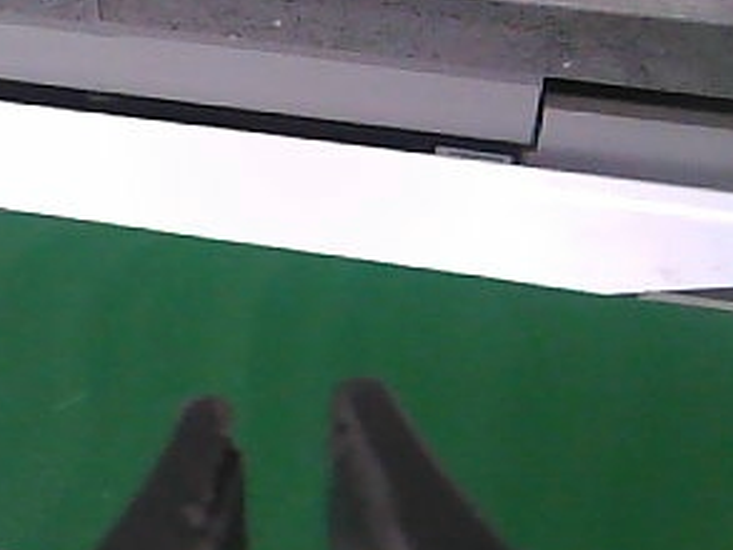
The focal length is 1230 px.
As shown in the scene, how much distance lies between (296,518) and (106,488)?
56mm

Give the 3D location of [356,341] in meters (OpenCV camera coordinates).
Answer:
(-0.003, 0.022, 0.413)

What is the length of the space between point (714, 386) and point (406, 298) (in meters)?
0.102

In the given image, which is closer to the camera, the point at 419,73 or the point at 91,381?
the point at 91,381

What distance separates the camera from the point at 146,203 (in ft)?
1.895

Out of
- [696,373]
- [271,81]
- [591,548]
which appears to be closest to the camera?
[591,548]

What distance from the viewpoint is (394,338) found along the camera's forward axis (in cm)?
41.6

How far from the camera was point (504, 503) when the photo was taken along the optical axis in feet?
1.210

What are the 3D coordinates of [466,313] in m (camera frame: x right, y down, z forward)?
(0.034, 0.013, 0.428)

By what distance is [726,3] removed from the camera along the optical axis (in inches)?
22.34

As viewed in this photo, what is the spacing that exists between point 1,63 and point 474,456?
0.373 meters

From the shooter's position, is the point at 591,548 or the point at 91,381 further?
the point at 91,381

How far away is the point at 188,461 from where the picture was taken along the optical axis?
0.323ft

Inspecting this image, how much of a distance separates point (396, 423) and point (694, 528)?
0.285m

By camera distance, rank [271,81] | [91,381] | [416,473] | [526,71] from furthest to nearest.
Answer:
1. [271,81]
2. [526,71]
3. [91,381]
4. [416,473]

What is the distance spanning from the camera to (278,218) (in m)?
0.575

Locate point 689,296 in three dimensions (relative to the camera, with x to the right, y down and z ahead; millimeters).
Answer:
(113, 7, 447)

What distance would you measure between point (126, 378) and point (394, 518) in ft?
1.028

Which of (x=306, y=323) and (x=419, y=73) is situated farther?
(x=419, y=73)

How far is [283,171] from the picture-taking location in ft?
1.988

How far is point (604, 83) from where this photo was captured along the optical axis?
58.3 centimetres

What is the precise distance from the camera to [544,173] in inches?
24.39

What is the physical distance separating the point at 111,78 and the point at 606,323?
1.030 ft
